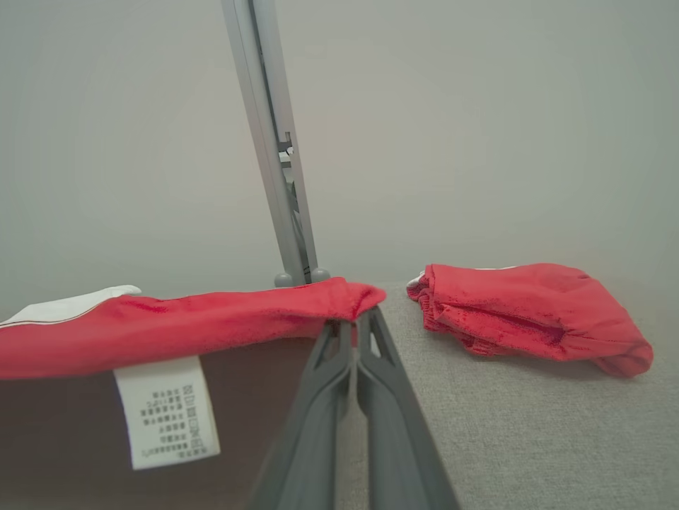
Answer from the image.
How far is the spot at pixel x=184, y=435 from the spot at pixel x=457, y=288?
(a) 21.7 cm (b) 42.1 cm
(a)
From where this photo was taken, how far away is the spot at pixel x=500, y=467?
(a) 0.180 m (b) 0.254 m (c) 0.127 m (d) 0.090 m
(a)
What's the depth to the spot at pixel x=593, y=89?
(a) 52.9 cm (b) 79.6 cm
(a)
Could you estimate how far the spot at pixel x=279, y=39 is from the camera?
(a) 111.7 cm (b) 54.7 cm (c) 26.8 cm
(b)
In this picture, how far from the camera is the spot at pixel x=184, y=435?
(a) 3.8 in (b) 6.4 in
(a)
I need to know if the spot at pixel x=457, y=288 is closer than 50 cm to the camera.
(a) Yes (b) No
(a)
